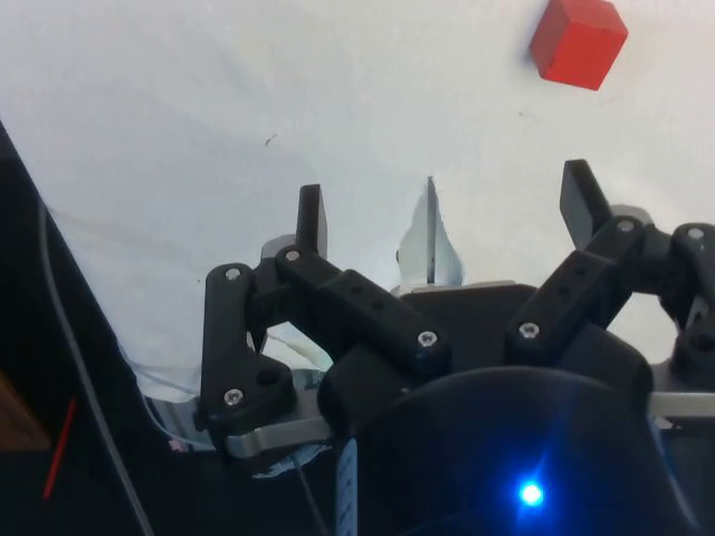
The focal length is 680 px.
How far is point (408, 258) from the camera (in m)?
0.736
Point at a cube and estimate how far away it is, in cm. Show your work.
Position in the image: (578, 41)
Edges: (539, 23), (616, 59)
Size in the image = √((616 - 539)² + (59 - 23)²) = 85 px
Physical size ≈ 6.7 cm
Distance = focal length · physical size / size in the image = 680 · 6.7 / 85 = 53.6 cm
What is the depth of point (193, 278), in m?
0.760
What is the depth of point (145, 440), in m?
1.080
